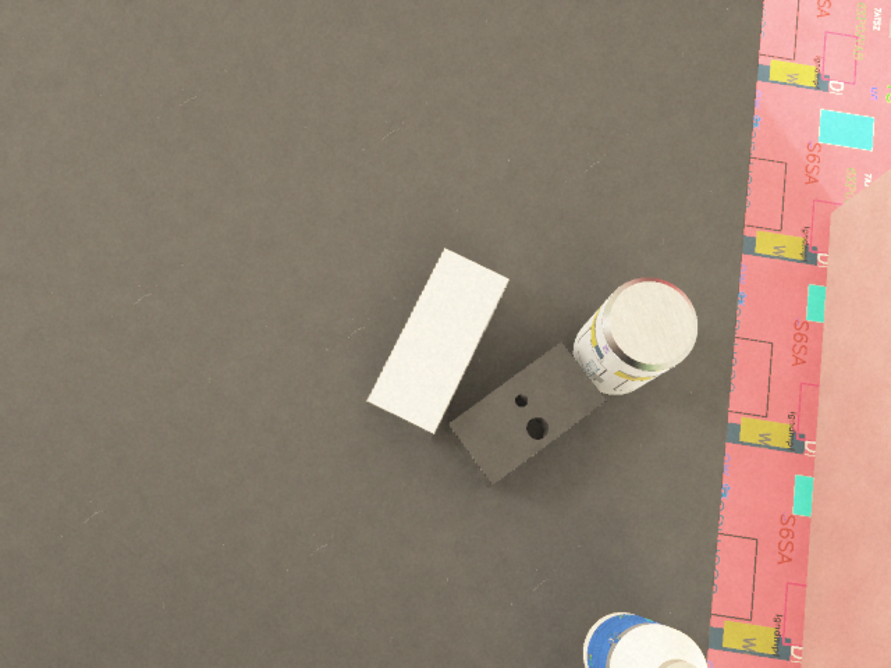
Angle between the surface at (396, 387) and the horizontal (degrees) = 0
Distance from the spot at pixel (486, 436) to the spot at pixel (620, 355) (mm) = 122
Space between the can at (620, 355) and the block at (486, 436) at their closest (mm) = 5
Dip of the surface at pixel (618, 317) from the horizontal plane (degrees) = 0
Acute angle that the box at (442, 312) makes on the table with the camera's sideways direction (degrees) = 64
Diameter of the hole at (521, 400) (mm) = 10
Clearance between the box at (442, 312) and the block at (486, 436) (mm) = 6
